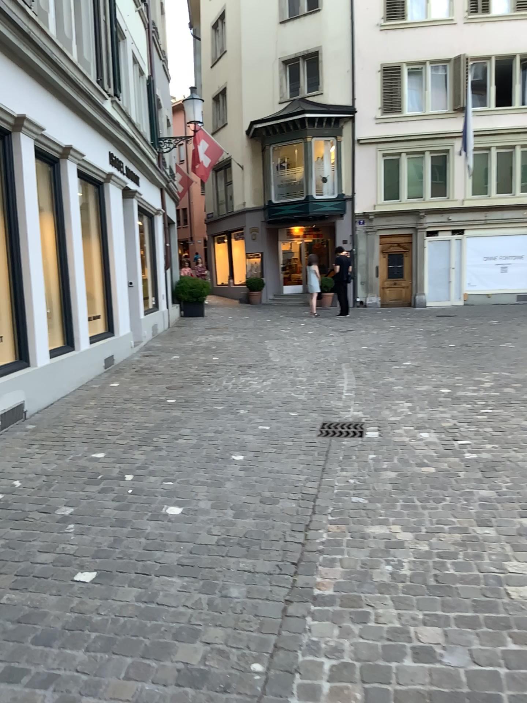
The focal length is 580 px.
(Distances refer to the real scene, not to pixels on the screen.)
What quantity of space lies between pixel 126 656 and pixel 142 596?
1.17 ft

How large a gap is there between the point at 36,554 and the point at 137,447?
5.17 feet

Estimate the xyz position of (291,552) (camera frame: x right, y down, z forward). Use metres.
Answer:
(0.13, 0.97, 2.72)

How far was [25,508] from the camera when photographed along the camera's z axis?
3219 millimetres

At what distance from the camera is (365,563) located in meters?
2.60

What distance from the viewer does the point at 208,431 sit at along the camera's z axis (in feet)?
15.3

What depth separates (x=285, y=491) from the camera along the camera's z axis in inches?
136

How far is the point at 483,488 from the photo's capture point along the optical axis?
331 centimetres

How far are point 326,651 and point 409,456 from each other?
6.99ft

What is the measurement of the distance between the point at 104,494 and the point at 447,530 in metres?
1.90

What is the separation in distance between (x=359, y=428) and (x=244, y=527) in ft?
6.22

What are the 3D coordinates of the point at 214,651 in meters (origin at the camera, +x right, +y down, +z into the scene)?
(-0.17, 1.06, 2.03)

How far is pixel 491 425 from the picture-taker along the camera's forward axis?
14.6 ft

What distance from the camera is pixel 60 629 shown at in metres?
2.16

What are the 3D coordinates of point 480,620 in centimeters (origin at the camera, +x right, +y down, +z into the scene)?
(79, 101, 213)

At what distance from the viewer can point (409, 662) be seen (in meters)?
1.93

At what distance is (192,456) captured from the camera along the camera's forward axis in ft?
13.4
